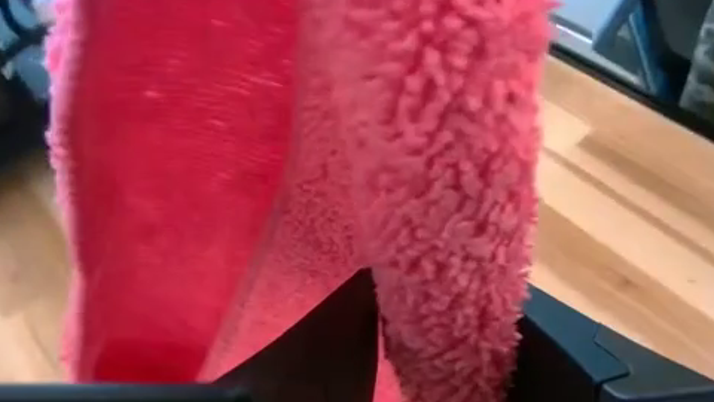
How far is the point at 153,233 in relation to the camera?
143 millimetres

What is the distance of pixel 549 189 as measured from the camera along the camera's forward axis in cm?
30.1

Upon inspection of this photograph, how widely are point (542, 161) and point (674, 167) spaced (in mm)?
93

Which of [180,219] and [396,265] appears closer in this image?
[396,265]

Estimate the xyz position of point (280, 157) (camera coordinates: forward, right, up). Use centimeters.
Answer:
(13.9, -2.2, 1.3)

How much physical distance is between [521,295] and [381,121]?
0.04m

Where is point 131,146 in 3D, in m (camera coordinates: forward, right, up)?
(0.132, -0.060, 0.015)

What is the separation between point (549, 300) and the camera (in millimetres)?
84

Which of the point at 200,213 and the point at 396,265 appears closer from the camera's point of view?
the point at 396,265

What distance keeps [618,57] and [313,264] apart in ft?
3.62

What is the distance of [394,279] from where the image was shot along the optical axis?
7.5 cm

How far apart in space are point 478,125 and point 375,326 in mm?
45

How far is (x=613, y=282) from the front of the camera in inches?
10.19

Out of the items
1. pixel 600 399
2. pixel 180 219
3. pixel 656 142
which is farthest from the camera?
pixel 656 142

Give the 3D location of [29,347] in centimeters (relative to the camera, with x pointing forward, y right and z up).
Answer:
(23.6, -15.7, -7.0)

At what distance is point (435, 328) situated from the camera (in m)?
0.08

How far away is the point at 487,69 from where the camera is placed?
5.9cm

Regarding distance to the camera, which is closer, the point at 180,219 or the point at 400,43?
the point at 400,43

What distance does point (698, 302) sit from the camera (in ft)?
0.82

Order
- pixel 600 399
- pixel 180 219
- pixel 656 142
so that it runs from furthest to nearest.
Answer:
pixel 656 142 > pixel 180 219 > pixel 600 399

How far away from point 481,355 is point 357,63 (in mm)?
49

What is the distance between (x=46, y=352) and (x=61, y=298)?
2.9cm

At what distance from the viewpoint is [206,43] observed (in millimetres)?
127
